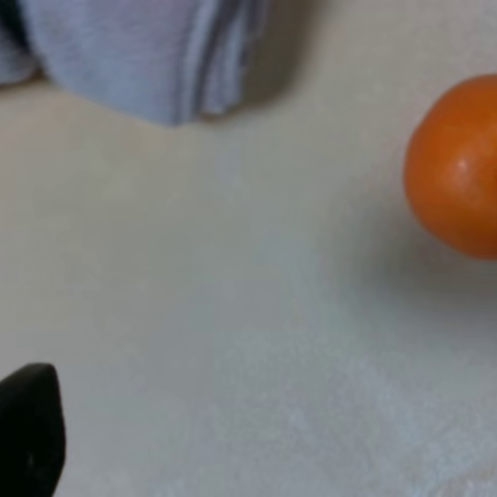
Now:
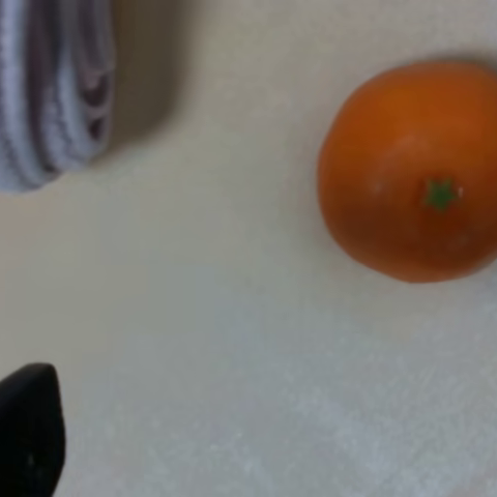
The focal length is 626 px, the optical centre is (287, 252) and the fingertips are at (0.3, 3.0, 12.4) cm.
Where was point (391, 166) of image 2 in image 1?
[483, 146]
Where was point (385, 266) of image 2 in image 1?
[460, 235]
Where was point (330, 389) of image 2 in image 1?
[378, 358]
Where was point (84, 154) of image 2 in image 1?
[227, 100]
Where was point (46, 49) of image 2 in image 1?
[229, 4]
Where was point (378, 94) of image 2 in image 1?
[476, 88]
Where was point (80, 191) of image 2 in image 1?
[202, 137]
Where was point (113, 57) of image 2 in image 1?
[263, 27]
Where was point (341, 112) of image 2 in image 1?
[439, 102]
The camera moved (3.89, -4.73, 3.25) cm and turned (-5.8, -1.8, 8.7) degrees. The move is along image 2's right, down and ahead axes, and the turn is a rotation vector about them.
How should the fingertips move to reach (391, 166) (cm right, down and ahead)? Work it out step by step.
Same point in image 1: (483, 146)
Lens distortion: small
Without the rotation = (483, 146) rotated by (5.8, 1.8, -8.7) degrees = (486, 47)
Disparity in y = 47 - 166 = -119 px
Pixels from centre = 47 - 252 = -205 px
Depth = (focal length * move down - pixels from centre * move ahead) / disparity = (626 * (-4.73) - (-205) * 3.25) / (-119) = (-2960.98 - (-666.25)) / (-119) = -2294.73 / (-119) = 19.3 cm
Right of the camera = (x - centre x) * depth / focal length = (391 - 287) * 19.3 / 626 = 3.2 cm
Down from the camera = (y - centre y) * depth / focal length = (166 - 252) * 19.3 / 626 = -2.7 cm
From the fingertips = (right, down, depth) - fingertips = (3.2, -2.7, 19.3) - (0.3, 3.0, 12.4) = (2.9, -5.7, 6.9) cm
If I closed now, would that point be between the fingertips? no
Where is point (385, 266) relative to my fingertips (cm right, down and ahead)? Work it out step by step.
Same point in image 1: (460, 235)
Lens distortion: small
Without the rotation = (460, 235) rotated by (5.8, 1.8, -8.7) degrees = (474, 143)
Disparity in y = 143 - 266 = -123 px
Pixels from centre = 143 - 252 = -109 px
Depth = (focal length * move down - pixels from centre * move ahead) / disparity = (626 * (-4.73) - (-109) * 3.25) / (-123) = (-2960.98 - (-354.25)) / (-123) = -2606.73 / (-123) = 21.2 cm
Right of the camera = (x - centre x) * depth / focal length = (385 - 287) * 21.2 / 626 = 3.3 cm
Down from the camera = (y - centre y) * depth / focal length = (266 - 252) * 21.2 / 626 = 0.5 cm
From the fingertips = (right, down, depth) - fingertips = (3.3, 0.5, 21.2) - (0.3, 3.0, 12.4) = (3.0, -2.5, 8.8) cm
If I closed now, would that point be between the fingertips? no
